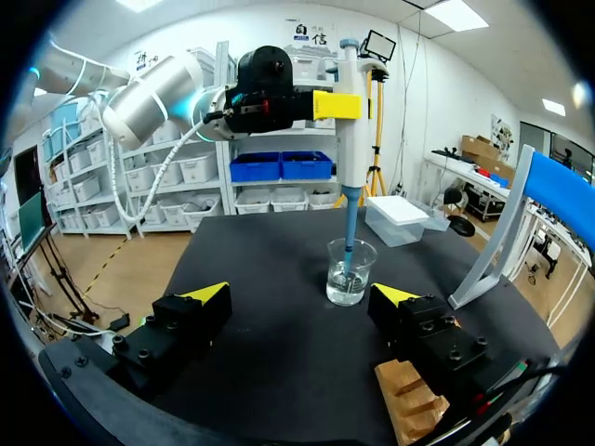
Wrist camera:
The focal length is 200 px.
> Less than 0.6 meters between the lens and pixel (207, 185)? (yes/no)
No
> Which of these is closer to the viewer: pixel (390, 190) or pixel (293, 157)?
Pixel (293, 157), it seems.
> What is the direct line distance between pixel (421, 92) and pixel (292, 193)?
I get 2.21 meters.
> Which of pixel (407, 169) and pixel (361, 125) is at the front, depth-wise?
Going with pixel (361, 125).
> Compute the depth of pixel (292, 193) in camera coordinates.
I'd say 2.00 meters.
